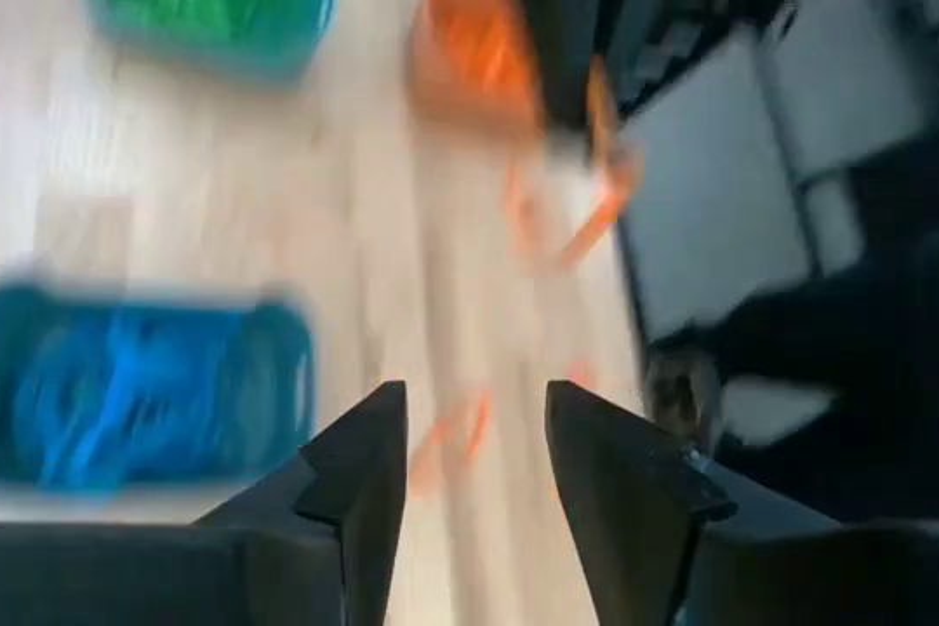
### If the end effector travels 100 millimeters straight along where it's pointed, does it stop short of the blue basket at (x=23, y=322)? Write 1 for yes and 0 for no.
1

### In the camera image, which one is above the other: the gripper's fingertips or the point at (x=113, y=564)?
The gripper's fingertips.

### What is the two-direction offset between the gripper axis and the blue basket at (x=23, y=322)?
204 millimeters to the left; 38 millimeters down.

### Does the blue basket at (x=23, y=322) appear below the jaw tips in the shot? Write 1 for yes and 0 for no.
0.

